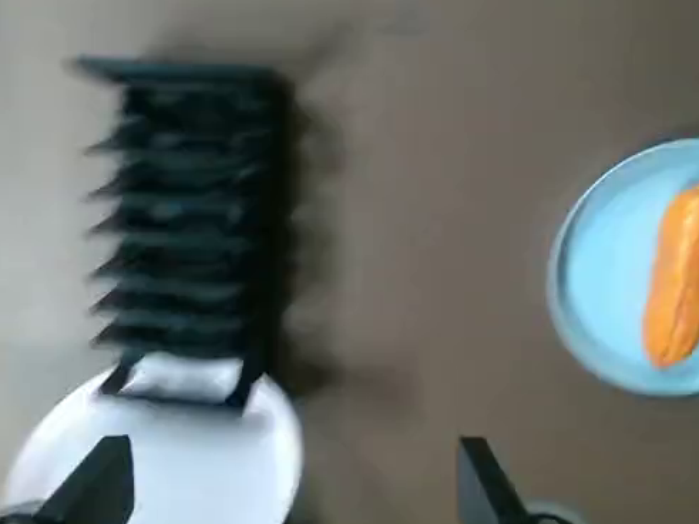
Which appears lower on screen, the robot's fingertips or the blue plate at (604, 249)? the robot's fingertips
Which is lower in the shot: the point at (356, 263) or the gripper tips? the gripper tips
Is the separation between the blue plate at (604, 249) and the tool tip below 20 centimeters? no
